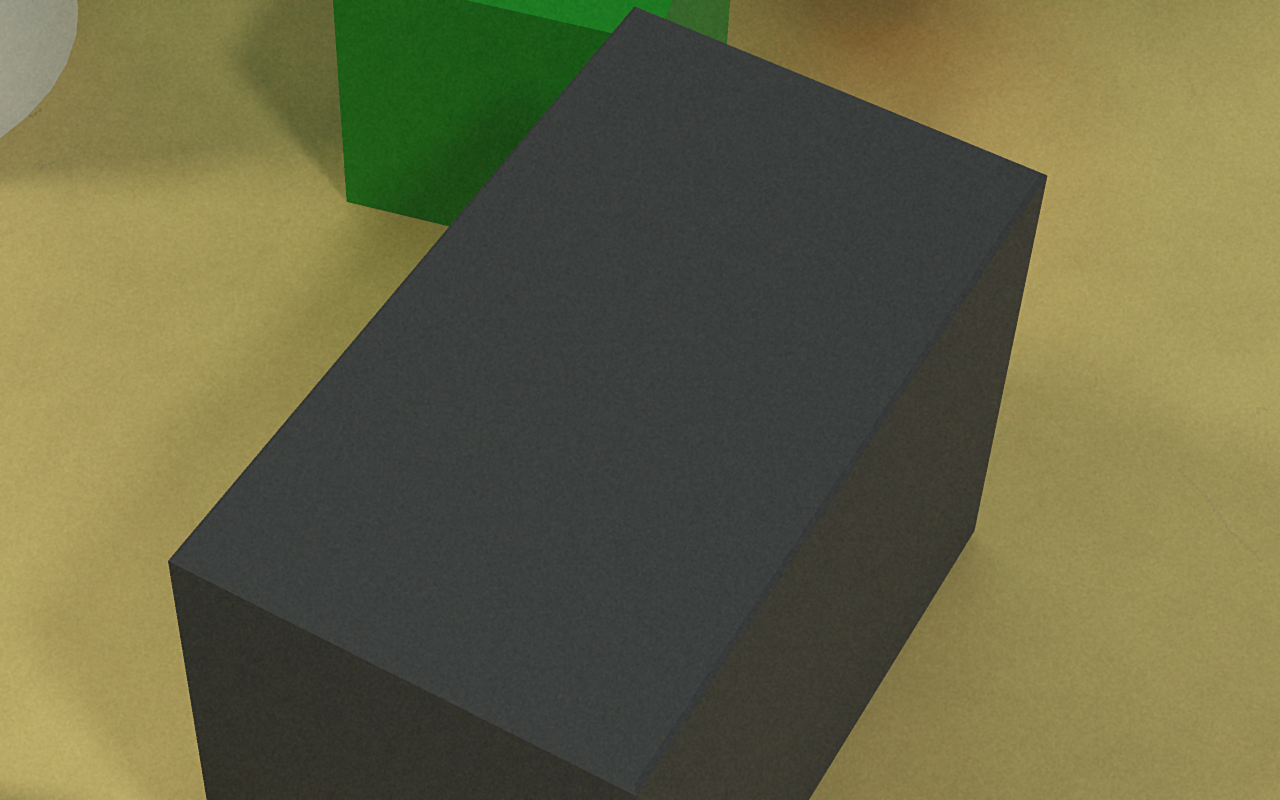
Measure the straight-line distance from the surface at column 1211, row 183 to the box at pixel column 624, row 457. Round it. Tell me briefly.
Approximately 19 centimeters.
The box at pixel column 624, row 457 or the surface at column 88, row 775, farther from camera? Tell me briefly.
That's the surface at column 88, row 775.
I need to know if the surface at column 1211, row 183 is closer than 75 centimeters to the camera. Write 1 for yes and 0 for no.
1
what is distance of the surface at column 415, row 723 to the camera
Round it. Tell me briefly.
I'd estimate 35 centimeters.
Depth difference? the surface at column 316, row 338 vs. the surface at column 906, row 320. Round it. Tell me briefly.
11 centimeters behind.
